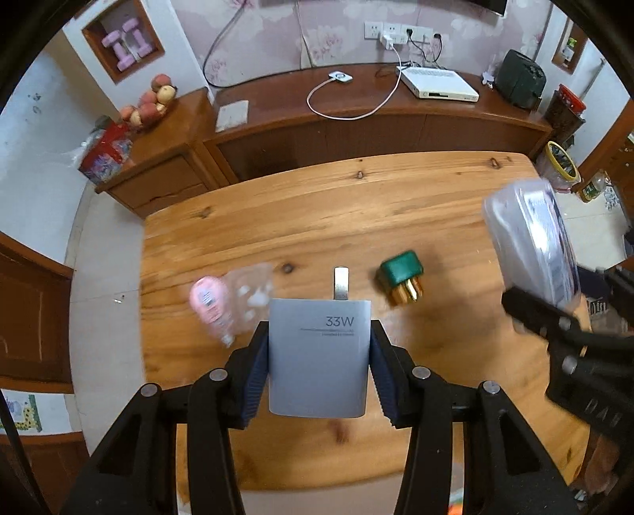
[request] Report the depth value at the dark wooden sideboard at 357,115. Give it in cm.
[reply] The dark wooden sideboard at 357,115 sits about 73.2 centimetres away.
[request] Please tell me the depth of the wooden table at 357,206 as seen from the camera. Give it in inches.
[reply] About 10.5 inches from the camera.
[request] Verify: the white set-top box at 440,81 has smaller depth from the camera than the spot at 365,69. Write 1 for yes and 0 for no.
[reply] 1
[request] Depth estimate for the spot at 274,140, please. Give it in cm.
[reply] That's 81.9 centimetres.
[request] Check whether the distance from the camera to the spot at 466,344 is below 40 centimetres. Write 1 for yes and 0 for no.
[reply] 1
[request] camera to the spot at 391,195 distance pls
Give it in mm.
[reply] Close to 269 millimetres.
